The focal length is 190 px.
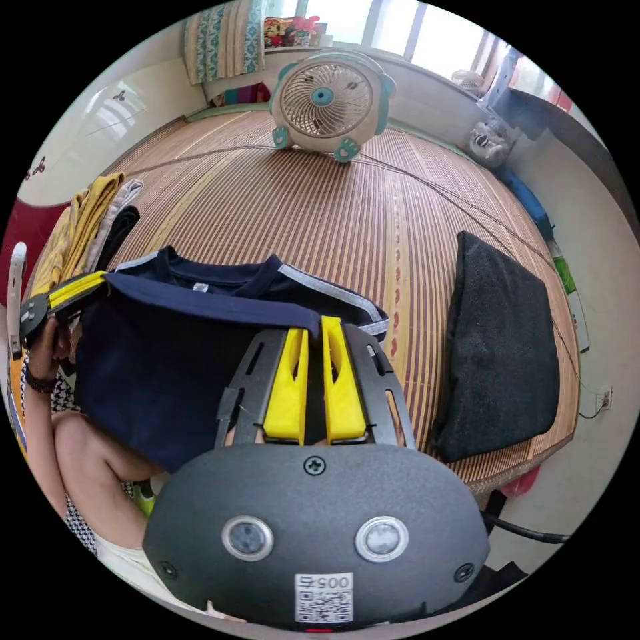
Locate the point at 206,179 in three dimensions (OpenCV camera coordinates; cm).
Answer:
(-29.1, -36.2, 32.7)

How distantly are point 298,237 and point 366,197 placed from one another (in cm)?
19.0

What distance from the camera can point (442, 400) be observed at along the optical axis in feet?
0.666

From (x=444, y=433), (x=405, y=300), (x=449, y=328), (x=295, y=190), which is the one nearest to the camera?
(x=444, y=433)

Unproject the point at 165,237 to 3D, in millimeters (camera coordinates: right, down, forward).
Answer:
(-307, -170, 264)

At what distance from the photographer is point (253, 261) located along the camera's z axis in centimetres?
26.4

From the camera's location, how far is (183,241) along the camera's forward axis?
26.5 cm

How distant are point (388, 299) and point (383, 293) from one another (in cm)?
1.1

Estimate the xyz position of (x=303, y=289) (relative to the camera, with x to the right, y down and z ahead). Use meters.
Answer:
(-0.025, -0.045, 0.240)

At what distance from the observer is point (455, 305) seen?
0.773 feet

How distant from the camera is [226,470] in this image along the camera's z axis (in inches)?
1.63

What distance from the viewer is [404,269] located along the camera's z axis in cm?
28.6

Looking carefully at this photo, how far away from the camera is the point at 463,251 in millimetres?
247

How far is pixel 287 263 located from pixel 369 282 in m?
0.127

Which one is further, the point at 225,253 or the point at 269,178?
the point at 269,178

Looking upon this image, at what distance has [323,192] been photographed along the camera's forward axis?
1.097 feet

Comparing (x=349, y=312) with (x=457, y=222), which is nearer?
(x=349, y=312)

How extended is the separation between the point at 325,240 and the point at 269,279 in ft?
0.397

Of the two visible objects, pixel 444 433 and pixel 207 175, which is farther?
pixel 207 175

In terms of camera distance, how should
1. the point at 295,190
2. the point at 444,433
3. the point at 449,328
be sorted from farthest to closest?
1. the point at 295,190
2. the point at 449,328
3. the point at 444,433

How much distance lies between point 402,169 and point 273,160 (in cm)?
37.3

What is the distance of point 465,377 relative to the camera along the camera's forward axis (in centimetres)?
18.4

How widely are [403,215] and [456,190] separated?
0.355 m
